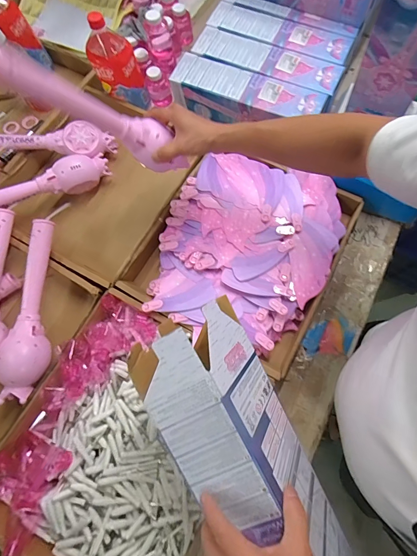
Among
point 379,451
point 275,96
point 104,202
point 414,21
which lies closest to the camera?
point 379,451

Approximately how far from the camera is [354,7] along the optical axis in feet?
2.001

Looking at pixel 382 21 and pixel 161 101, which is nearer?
pixel 382 21

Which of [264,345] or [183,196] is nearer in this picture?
[264,345]

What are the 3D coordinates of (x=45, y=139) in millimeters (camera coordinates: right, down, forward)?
(-348, -302, 681)

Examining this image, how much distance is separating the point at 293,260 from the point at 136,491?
17.30 inches

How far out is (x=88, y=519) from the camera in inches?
20.31

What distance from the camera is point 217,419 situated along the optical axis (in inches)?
13.76

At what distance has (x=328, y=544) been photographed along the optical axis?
391 millimetres

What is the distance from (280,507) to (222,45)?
2.749 ft

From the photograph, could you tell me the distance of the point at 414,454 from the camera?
0.909 feet

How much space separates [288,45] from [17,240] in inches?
28.14

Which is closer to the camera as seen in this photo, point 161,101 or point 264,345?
point 264,345

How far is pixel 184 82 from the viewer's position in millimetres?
645

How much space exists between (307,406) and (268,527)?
0.772 feet

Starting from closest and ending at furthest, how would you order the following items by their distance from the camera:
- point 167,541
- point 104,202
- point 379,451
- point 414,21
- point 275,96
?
point 379,451
point 414,21
point 167,541
point 275,96
point 104,202

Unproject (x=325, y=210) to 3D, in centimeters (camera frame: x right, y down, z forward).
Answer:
(23.4, -13.6, 58.8)

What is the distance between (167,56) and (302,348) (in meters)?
0.739

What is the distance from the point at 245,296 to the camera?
563 mm

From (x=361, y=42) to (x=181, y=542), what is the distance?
1.104 metres

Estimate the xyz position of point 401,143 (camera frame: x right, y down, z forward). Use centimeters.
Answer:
(18.3, -12.8, 26.8)

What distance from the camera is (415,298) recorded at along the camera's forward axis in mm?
1240

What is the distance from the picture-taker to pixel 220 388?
1.140 ft
